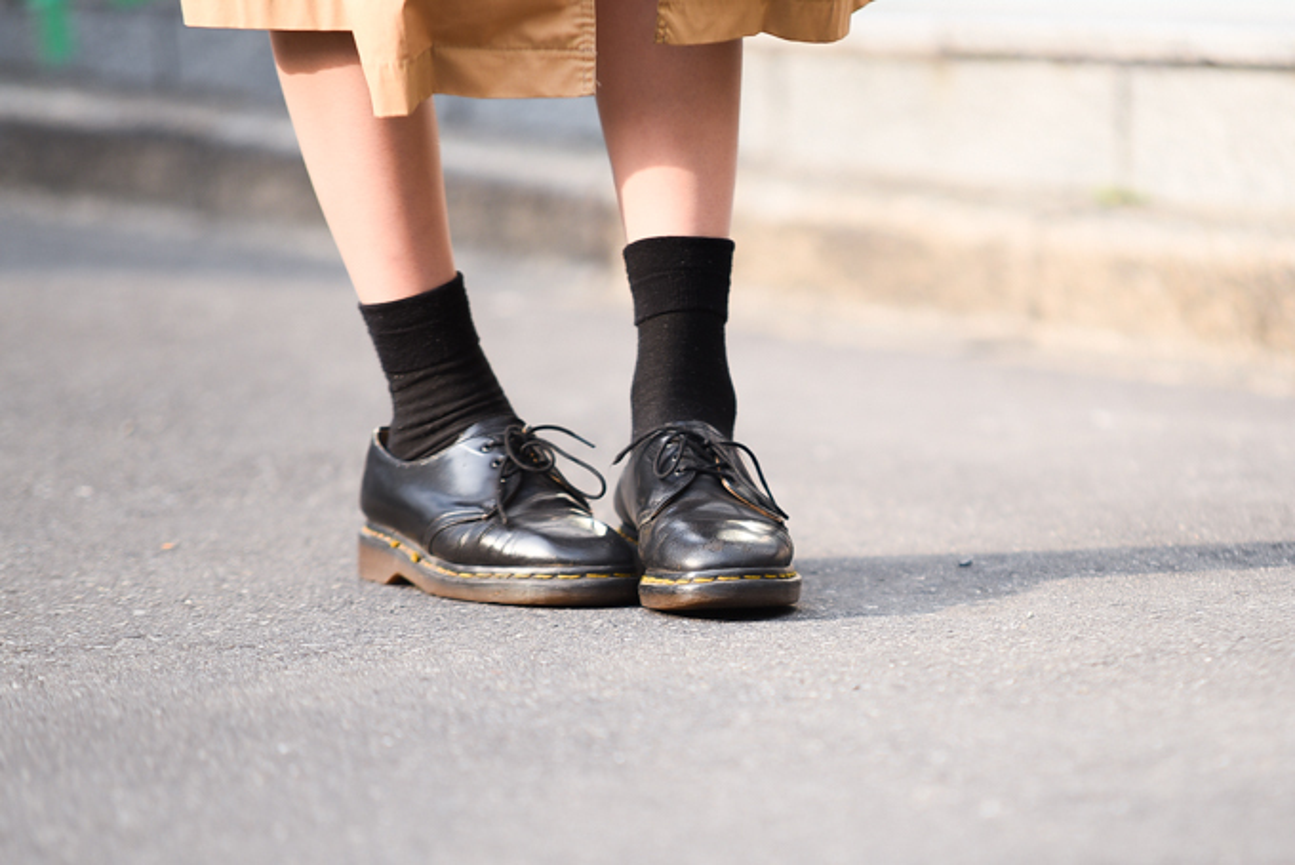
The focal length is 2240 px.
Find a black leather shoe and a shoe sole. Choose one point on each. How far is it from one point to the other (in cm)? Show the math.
Black leather shoe: at (490, 524), depth ≈ 157.6 cm
Shoe sole: at (488, 580), depth ≈ 157.0 cm
Offset across the image ≈ 3.8 cm
Depth offset = 157.6 − 157.0 = 0.6 cm
Straight-line distance = √(offset across the image² + depth offset²) = √(3.8² + 0.6²) = 3.8 cm
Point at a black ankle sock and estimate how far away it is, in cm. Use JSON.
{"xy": [680, 332], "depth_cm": 158.6}
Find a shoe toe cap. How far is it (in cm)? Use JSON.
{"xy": [715, 545], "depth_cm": 149.7}
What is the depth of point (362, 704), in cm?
136.9
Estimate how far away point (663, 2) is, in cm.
150.8
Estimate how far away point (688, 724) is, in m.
1.323
